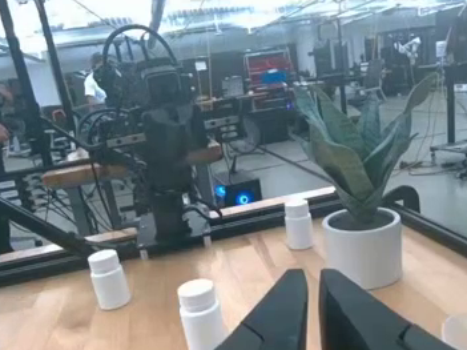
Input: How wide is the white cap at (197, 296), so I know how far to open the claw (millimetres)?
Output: Probably around 34 millimetres.
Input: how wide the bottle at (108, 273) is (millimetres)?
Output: Around 38 millimetres across.
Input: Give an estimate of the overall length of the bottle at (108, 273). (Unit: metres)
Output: 0.08 metres.
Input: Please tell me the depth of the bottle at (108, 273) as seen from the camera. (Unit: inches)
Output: Roughly 21 inches.
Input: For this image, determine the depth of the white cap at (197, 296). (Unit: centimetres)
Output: Maybe 41 centimetres.
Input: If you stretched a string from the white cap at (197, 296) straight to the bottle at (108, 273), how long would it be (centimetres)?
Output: Approximately 19 centimetres.
